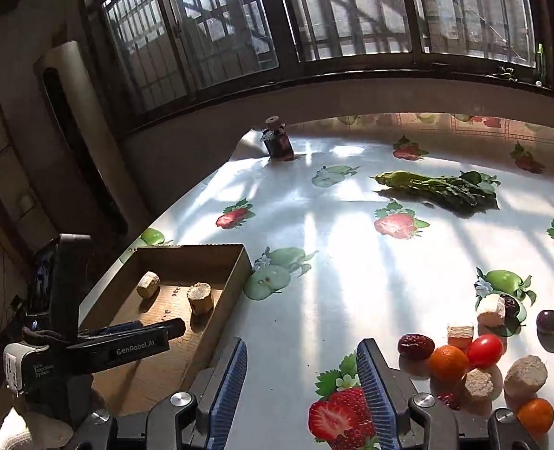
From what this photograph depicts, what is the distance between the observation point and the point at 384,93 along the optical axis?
1057 millimetres

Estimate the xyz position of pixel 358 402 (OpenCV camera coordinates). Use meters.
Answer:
(0.063, 0.138, 0.185)

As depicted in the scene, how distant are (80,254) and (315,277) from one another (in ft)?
0.785

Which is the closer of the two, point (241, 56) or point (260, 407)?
point (260, 407)

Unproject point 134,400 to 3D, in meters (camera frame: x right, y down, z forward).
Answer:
(-0.155, 0.173, 0.228)

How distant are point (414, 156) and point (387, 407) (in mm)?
542

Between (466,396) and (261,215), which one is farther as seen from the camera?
(261,215)

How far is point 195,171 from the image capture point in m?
1.740

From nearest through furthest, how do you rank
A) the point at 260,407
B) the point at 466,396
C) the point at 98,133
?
the point at 466,396 → the point at 260,407 → the point at 98,133

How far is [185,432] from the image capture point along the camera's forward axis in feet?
0.204

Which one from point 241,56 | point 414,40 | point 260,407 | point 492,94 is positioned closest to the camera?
point 260,407

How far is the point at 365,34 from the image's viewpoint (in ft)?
3.494

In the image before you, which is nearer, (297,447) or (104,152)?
(297,447)

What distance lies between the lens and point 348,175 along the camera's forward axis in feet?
1.646

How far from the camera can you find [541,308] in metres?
0.186

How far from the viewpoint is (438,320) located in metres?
0.223

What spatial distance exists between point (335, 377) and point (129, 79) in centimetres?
229.9

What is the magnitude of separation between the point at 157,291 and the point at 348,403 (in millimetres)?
291

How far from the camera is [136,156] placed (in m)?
1.854

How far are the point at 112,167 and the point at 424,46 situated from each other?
1.928m

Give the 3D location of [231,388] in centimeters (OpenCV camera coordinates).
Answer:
(-1.7, 5.7, 8.8)

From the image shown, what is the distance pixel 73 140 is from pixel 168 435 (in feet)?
6.576

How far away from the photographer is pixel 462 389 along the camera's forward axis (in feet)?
0.509
